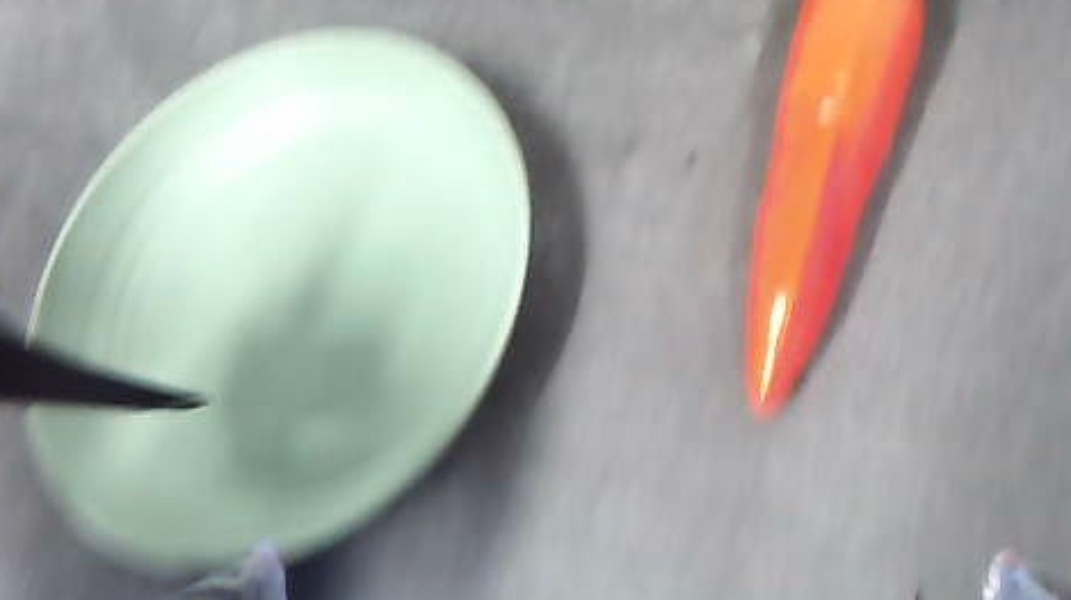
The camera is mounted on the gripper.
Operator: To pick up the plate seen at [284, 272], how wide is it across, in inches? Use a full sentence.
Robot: Side to side, the width of the plate seen at [284, 272] is about 8.0 in.
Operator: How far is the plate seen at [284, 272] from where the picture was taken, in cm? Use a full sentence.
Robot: In camera coordinates, the plate seen at [284, 272] has a depth of 39.0 cm.
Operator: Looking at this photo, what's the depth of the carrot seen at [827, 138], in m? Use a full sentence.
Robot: Seen from the camera, the carrot seen at [827, 138] lies at a depth of 0.308 m.
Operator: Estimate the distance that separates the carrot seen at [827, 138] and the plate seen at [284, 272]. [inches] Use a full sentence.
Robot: A straight line from the carrot seen at [827, 138] to the plate seen at [284, 272] would be 8.3 in long.
